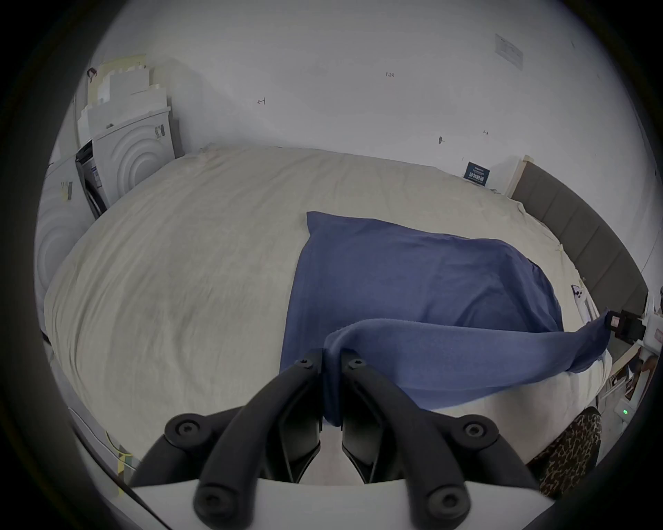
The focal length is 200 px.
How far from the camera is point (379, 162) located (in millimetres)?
808

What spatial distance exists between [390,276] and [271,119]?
1.062 meters

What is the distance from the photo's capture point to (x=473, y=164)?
2.837 feet

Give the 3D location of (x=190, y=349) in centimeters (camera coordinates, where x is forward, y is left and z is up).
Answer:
(19.0, 17.9, -10.6)

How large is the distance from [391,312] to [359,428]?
207mm

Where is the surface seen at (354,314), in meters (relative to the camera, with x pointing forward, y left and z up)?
(0.254, -0.029, -0.065)

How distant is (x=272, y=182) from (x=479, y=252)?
56.7cm

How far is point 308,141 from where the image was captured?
0.923 m

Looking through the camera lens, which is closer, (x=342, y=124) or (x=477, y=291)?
(x=477, y=291)

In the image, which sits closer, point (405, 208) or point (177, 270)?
point (177, 270)

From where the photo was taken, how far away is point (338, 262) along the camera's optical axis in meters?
0.314

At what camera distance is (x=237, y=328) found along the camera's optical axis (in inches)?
8.74

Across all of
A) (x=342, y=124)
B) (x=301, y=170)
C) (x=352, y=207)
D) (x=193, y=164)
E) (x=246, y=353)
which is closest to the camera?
(x=246, y=353)

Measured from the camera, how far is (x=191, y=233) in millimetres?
333

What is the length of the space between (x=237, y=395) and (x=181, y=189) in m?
0.619

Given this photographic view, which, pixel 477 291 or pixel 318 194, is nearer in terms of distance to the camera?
pixel 477 291

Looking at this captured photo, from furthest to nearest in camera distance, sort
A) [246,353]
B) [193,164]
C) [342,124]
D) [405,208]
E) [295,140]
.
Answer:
[295,140], [342,124], [193,164], [405,208], [246,353]

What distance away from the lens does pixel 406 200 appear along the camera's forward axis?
515 millimetres

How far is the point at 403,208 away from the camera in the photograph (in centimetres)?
47.7

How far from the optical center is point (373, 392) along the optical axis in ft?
0.216

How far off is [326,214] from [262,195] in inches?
7.26

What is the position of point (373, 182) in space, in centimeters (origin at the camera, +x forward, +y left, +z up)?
(58.2, -13.1, 26.7)

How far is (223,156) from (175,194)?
1.253 feet
